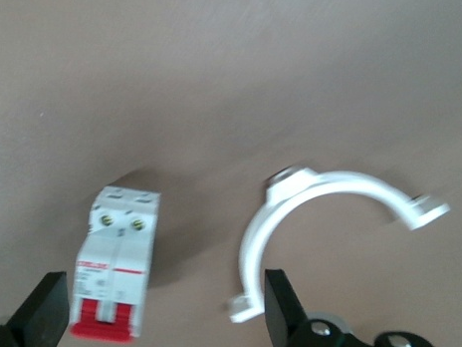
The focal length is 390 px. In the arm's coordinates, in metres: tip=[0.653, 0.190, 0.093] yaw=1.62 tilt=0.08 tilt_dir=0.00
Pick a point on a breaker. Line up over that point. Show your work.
Breaker: pixel (115, 254)
Spot straight below the gripper: (174, 205)
Error right in the image ≈ -0.028 m
Error up in the image ≈ -0.006 m
Image right, in the arm's axes = (cos(yaw), sin(yaw)) = (cos(1.62), sin(1.62)) = (-0.049, 0.999)
Image up, in the arm's axes = (-sin(yaw), cos(yaw)) = (-0.999, -0.049)
Move = error right × image right + error up × image up = -0.028 × (-0.049, 0.999) + (-0.006) × (-0.999, -0.049) = (0.007, -0.028) m
New position = tip + move = (0.653, 0.190) + (0.007, -0.028) = (0.660, 0.162) m
Length of the move = √(0.007² + (-0.028)²) = 0.029 m
Lined up already (within 0.02 m)? 0.029 ≥ 0.02, so no
